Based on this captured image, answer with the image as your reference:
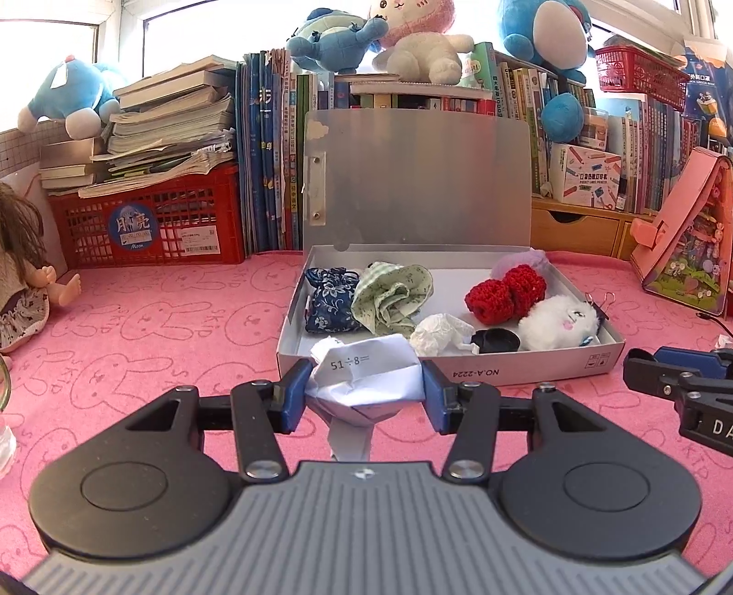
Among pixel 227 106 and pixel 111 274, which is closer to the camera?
pixel 227 106

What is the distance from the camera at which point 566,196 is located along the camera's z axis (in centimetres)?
46.0

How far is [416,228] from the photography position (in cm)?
44.7

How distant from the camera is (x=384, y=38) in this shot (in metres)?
0.46

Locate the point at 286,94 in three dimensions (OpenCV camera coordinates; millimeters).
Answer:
(-106, -256, 394)

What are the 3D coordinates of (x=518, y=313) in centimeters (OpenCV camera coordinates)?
(15.3, 2.6, 31.9)

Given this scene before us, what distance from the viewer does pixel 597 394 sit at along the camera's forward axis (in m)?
0.23

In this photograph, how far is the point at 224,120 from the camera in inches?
14.95

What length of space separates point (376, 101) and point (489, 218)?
0.23 meters

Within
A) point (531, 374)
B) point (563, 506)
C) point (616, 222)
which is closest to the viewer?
point (563, 506)

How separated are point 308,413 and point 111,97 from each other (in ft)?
1.81

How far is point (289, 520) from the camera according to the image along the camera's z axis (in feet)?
0.15

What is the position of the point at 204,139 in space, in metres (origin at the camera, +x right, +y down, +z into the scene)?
(-0.202, -0.185, 0.365)

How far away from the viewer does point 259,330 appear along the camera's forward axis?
1.049ft

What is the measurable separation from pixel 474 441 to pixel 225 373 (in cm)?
24.1

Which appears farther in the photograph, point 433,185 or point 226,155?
point 433,185

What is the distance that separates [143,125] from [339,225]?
32.8 cm

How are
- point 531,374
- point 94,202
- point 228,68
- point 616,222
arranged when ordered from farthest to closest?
point 616,222
point 94,202
point 228,68
point 531,374

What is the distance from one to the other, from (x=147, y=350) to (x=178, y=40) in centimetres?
66.4

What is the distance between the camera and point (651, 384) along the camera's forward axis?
13.7 cm

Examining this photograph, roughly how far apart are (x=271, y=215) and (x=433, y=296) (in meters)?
0.25

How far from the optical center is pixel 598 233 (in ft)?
1.55

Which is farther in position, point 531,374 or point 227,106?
point 227,106
